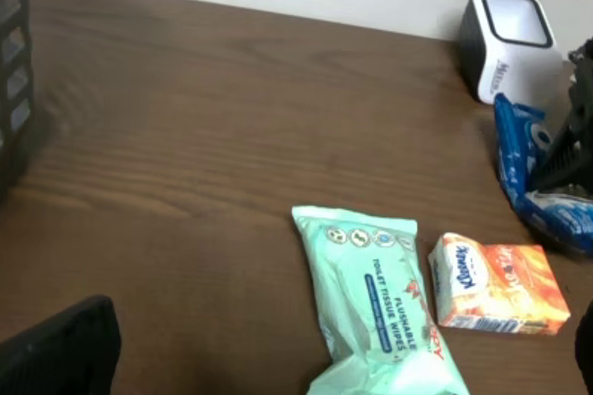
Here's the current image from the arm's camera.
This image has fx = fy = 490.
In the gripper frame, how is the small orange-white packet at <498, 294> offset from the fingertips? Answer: 8.9cm right; 12.2cm down; 14.2cm forward
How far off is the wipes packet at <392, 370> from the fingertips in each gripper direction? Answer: 2.4cm right; 12.2cm down; 9.0cm forward
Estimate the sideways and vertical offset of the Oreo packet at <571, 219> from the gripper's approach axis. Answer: 16.0cm right; 11.9cm down
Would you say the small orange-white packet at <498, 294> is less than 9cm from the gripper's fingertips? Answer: no
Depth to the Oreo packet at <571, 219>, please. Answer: 33.9cm
